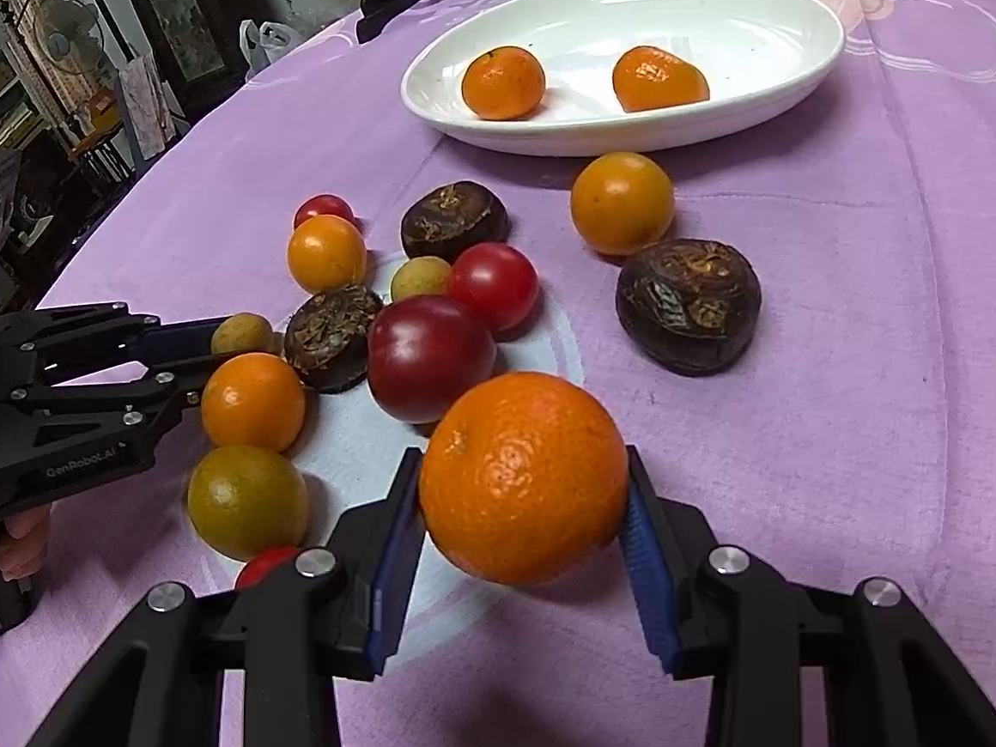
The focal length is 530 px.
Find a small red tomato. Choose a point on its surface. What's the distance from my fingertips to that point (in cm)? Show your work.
Where the fingertips would meet: at (529, 473), depth ≈ 12.9 cm
Small red tomato: at (495, 281), depth ≈ 16.7 cm
Ahead = object depth - fingertip depth = 16.7 - 12.9 = 3.8 cm
Right of the fingertips ≈ -1.0 cm
Down from the fingertips ≈ -5.1 cm
Straight-line distance = √(ahead² + right² + down²) = √(3.8² + (-1.0)² + (-5.1)²) = 6.4 cm
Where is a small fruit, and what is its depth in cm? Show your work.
Location: (619, 195)
Edges: (575, 226), (668, 178)
Span in pixels = √((668 - 575)² + (226 - 178)²) = 105 px
Physical span ≈ 3.7 cm
Depth = focal length × physical span / span in pixels = 530 × 3.7 / 105 = 18.7 cm
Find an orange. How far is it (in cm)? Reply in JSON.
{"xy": [524, 466], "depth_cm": 9.1}
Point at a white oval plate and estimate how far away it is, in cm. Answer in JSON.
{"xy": [762, 44], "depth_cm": 26.2}
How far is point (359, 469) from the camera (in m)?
0.161
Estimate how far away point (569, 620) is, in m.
0.114
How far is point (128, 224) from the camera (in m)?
0.378
